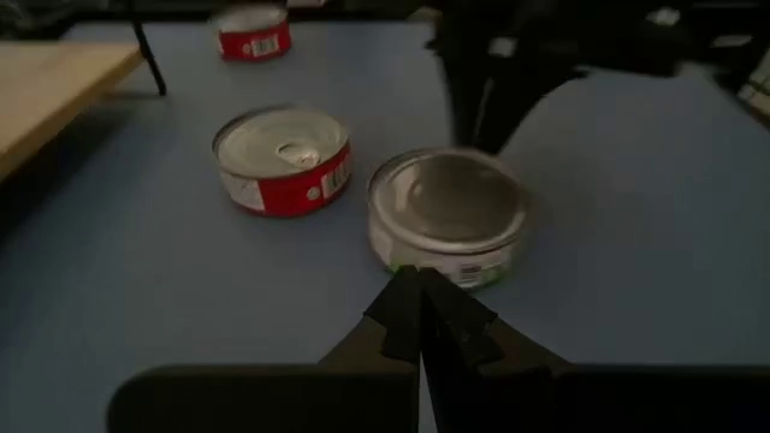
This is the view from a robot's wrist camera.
the red-sided tin at (282,146) aperture needed:
81 millimetres.
distance from camera to the red-sided tin at (282,146):
253 millimetres.
